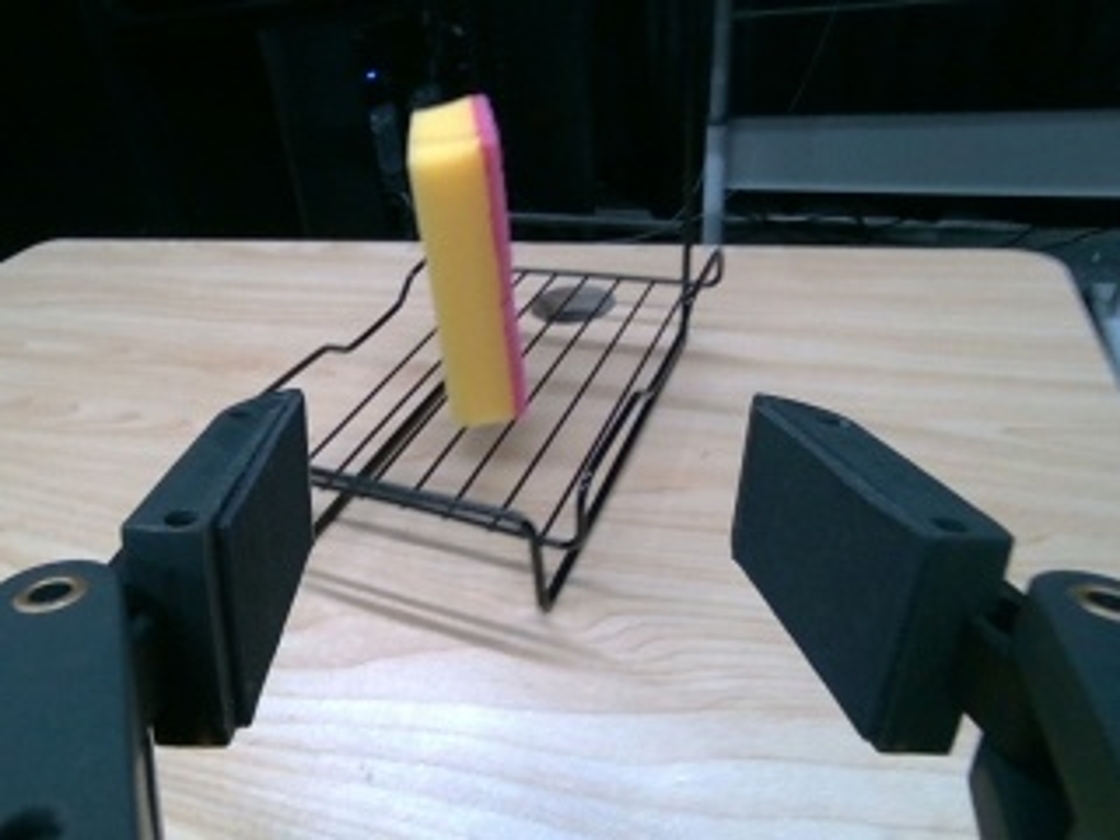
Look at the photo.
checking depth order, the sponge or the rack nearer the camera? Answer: the sponge
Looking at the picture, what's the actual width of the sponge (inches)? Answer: ~1.1 inches
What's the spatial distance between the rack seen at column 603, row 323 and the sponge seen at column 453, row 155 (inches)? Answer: ~8.0 inches
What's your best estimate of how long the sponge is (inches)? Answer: ~4.8 inches
